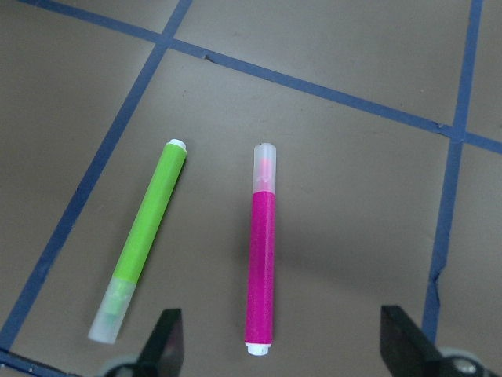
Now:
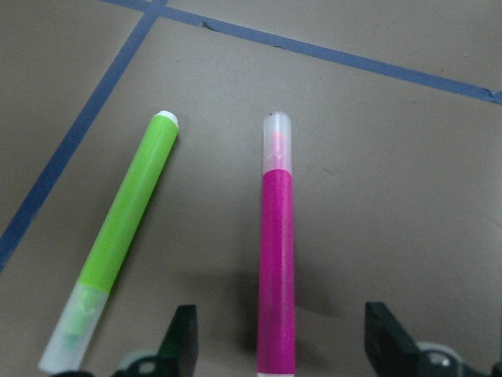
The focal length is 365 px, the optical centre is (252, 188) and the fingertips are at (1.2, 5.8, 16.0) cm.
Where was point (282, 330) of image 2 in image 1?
[263, 314]
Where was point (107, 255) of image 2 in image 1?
[134, 256]
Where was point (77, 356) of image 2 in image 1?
[115, 329]
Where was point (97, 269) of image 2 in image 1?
[127, 266]
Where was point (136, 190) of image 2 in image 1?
[154, 206]
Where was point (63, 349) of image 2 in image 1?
[104, 325]
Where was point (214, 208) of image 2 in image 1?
[215, 218]
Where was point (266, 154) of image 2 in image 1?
[255, 177]
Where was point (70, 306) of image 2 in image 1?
[109, 294]
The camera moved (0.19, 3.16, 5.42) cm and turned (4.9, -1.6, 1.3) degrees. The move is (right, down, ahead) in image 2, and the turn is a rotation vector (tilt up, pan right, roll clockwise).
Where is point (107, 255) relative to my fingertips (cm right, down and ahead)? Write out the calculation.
Same point in image 1: (134, 256)
Lens distortion: small
With the camera's turn undone = (134, 256) rotated by (-4.9, 1.6, -1.3) degrees = (145, 291)
Shift in x = 145 - 107 = 38 px
Pixels from centre = 145 - 252 = -107 px
Depth = (focal length × move right - pixels from centre × move ahead) / shift = (365 × 0.19 - (-107) × 5.42) / 38 = (69.35 - (-579.94)) / 38 = 649.29 / 38 = 17.1 cm
Right of the camera = (x - centre x) × depth / focal length = (107 - 252) × 17.1 / 365 = -6.8 cm
Down from the camera = (y - centre y) × depth / focal length = (255 - 188) × 17.1 / 365 = 3.1 cm
From the fingertips = (right, down, depth) - fingertips = (-6.8, 3.1, 17.1) - (1.2, 5.8, 16.0) = (-8.0, -2.7, 1.1) cm
Between the fingers? no
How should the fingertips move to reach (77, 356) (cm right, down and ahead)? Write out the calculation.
Same point in image 1: (115, 329)
Lens distortion: small
With the camera's turn undone = (115, 329) rotated by (-4.9, 1.6, -1.3) degrees = (125, 368)
Shift in x = 125 - 77 = 48 px
Pixels from centre = 125 - 252 = -127 px
Depth = (focal length × move right - pixels from centre × move ahead) / shift = (365 × 0.19 - (-127) × 5.42) / 48 = (69.35 - (-688.34)) / 48 = 757.69 / 48 = 15.8 cm
Right of the camera = (x - centre x) × depth / focal length = (77 - 252) × 15.8 / 365 = -7.6 cm
Down from the camera = (y - centre y) × depth / focal length = (356 - 188) × 15.8 / 365 = 7.3 cm
From the fingertips = (right, down, depth) - fingertips = (-7.6, 7.3, 15.8) - (1.2, 5.8, 16.0) = (-8.8, 1.5, -0.2) cm
Between the fingers? no
